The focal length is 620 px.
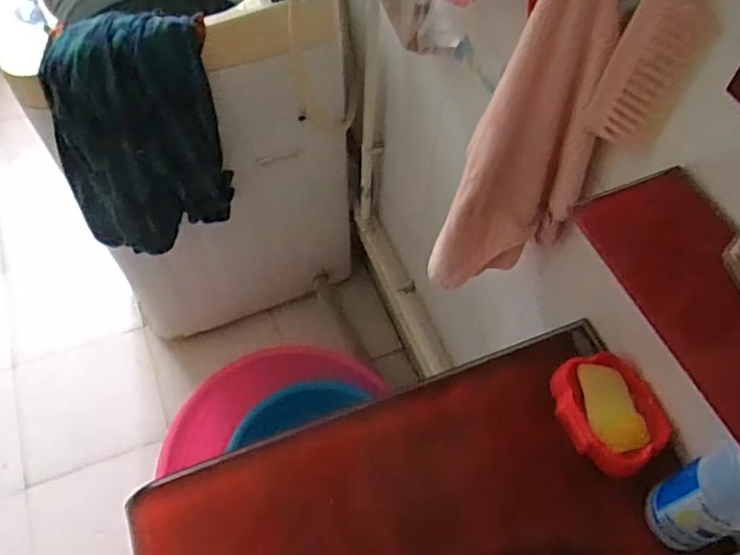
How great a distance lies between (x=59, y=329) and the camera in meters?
1.665

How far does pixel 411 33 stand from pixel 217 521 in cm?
61.0

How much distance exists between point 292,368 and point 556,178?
0.926 m

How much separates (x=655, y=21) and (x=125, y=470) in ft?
4.649

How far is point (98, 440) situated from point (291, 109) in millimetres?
938

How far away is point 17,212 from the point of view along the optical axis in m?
1.844

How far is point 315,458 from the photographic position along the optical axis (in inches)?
24.96

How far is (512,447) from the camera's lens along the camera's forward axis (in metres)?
0.670

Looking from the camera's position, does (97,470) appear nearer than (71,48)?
No

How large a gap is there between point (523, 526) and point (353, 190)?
2.943 ft

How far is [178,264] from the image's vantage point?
4.479 feet

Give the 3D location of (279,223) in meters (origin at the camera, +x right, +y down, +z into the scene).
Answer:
(-0.196, -0.121, 1.359)

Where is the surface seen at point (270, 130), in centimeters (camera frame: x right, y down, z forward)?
(-17.7, -26.6, 111.2)

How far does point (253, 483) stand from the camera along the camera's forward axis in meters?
0.626

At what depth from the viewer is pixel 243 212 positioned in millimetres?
1271

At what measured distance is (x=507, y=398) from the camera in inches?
27.12

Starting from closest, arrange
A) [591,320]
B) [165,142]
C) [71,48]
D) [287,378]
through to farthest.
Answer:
[591,320]
[71,48]
[165,142]
[287,378]

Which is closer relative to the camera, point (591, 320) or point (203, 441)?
point (591, 320)

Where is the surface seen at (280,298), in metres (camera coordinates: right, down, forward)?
(-0.222, 0.050, 1.578)

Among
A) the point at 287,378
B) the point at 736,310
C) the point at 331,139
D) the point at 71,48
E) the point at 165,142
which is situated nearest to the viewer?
the point at 736,310

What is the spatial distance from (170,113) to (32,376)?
97.9 centimetres

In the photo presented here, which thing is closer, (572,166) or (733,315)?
(733,315)

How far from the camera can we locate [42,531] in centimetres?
139.6
